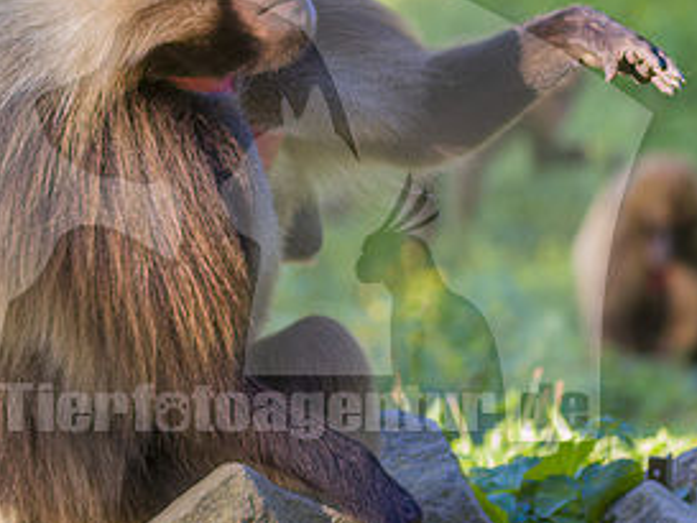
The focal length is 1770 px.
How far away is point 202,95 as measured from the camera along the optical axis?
3492mm

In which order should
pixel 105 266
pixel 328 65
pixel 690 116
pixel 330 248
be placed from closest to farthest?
pixel 105 266 → pixel 328 65 → pixel 330 248 → pixel 690 116

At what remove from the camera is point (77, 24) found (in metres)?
3.41

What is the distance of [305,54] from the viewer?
155 inches

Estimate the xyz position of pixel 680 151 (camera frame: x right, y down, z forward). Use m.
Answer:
(1.87, -0.62, 10.27)

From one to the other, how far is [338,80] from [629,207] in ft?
16.5

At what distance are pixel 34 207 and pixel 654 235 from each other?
582 centimetres

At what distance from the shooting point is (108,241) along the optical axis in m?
3.28

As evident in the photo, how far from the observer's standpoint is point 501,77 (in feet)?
13.1

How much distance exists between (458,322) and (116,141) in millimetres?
2374

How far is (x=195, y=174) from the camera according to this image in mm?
3329

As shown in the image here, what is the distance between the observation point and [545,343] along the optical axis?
6.36 metres

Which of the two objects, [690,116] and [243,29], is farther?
[690,116]

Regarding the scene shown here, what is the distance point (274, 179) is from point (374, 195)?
0.26 m

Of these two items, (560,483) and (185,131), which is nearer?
(185,131)

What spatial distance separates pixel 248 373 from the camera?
3.57 meters

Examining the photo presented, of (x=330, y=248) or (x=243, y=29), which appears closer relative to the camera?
(x=243, y=29)

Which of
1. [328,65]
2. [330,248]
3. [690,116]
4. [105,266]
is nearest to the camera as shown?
[105,266]

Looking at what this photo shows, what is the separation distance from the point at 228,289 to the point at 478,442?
1707 millimetres

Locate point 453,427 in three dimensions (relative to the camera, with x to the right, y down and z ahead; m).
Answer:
(0.29, 0.47, 5.06)

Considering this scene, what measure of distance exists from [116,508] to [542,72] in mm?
1335

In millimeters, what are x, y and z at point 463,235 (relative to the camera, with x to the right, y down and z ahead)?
(633, -141, 9927)

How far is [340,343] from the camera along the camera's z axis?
12.3 feet
